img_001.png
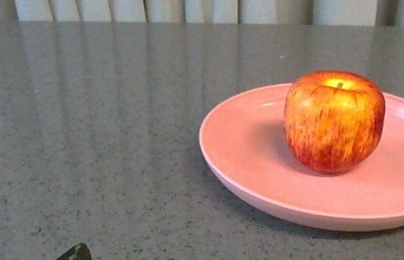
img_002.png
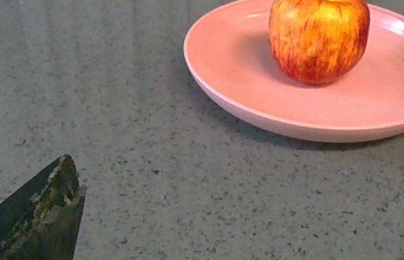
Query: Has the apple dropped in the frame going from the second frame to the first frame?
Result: yes
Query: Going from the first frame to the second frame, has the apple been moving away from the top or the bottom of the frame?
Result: the bottom
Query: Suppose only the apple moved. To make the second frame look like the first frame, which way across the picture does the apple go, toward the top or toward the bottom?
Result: toward the bottom
